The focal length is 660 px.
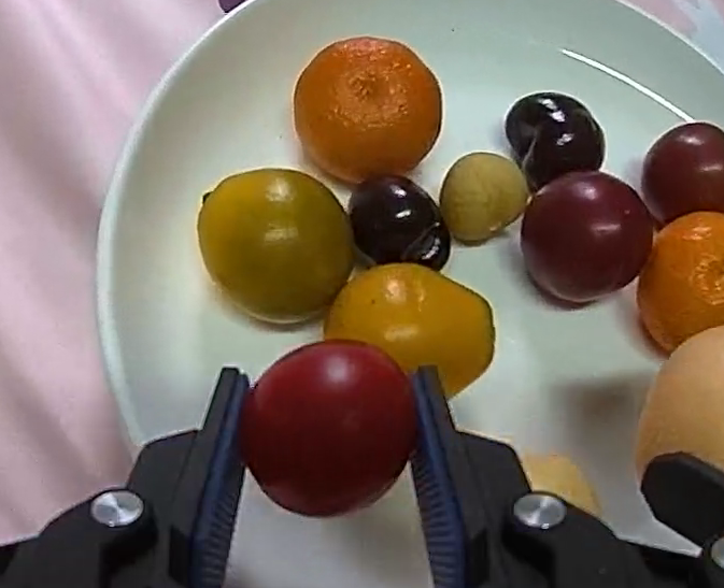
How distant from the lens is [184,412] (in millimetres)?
155

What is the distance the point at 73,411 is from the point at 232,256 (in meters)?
0.065

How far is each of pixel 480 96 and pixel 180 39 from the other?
0.116m

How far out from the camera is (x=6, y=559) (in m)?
0.075

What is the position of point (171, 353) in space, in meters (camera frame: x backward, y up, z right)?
(-0.162, -0.016, -0.048)

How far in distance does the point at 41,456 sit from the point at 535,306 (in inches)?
6.01

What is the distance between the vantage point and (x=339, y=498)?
112 mm

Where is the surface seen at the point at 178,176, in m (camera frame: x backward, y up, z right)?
(-0.179, 0.033, -0.052)

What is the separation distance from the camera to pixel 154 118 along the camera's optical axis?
173 mm

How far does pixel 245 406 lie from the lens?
11.2 cm

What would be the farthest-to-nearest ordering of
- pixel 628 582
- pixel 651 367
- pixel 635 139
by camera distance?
pixel 635 139 > pixel 651 367 > pixel 628 582

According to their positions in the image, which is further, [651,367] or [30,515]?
[651,367]

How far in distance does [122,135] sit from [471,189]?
0.376 feet

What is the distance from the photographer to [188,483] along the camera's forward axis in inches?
3.52

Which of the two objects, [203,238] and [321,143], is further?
[321,143]

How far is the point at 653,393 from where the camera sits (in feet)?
0.429

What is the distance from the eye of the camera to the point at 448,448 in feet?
0.322

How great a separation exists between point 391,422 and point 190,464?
3.4 centimetres

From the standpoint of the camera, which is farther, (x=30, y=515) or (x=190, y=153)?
(x=190, y=153)

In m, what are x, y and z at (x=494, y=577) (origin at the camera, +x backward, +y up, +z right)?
(-0.076, -0.035, 0.017)

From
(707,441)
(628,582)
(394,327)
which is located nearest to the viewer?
(628,582)

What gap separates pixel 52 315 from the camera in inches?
7.07
